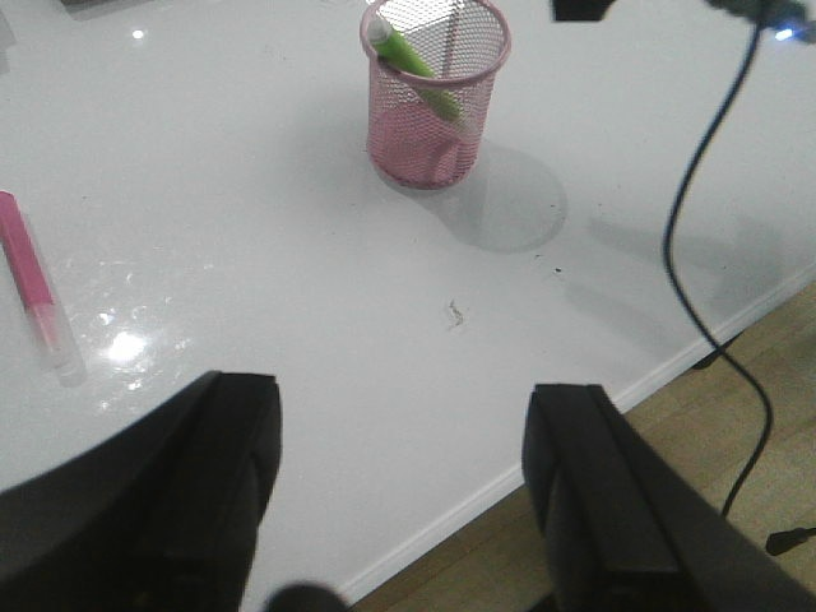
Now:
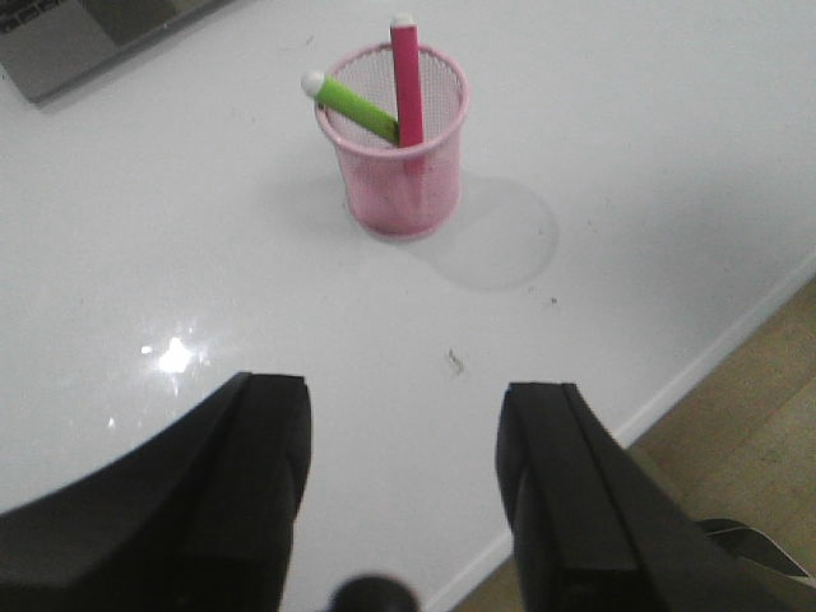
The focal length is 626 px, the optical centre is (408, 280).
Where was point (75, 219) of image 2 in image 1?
[87, 120]
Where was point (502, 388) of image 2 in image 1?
[498, 342]
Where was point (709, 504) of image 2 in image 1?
hidden
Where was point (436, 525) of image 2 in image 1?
[416, 461]
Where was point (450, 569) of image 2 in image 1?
[425, 505]
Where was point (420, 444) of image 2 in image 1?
[409, 382]
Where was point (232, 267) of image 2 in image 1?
[242, 189]
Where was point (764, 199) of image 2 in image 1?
[768, 210]
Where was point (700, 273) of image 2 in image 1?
[701, 266]
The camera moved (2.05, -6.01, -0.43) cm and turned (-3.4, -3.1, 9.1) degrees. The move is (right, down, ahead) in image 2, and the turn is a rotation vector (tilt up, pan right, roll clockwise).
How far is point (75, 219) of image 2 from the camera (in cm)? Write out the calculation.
In image 1: (87, 120)
Lens distortion: small
Without the rotation = (87, 120) rotated by (3.4, 3.1, -9.1) degrees = (101, 135)
Parallax in y = 135 − 219 = -84 px
Pixels from centre = 135 − 280 = -145 px
Depth = (focal length × move down − pixels from centre × move ahead) / parallax = (626 × (-6.01) − (-145) × (-0.43)) / (-84) = (-3762.26 − 62.35) / (-84) = -3824.61 / (-84) = 45.5 cm
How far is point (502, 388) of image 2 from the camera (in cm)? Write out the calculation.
In image 1: (498, 342)
Lens distortion: small
Without the rotation = (498, 342) rotated by (3.4, 3.1, -9.1) degrees = (538, 287)
Parallax in y = 287 − 388 = -101 px
Pixels from centre = 287 − 280 = 7 px
Depth = (focal length × move down − pixels from centre × move ahead) / parallax = (626 × (-6.01) − 7 × (-0.43)) / (-101) = (-3762.26 − (-3.01)) / (-101) = -3759.25 / (-101) = 37.2 cm
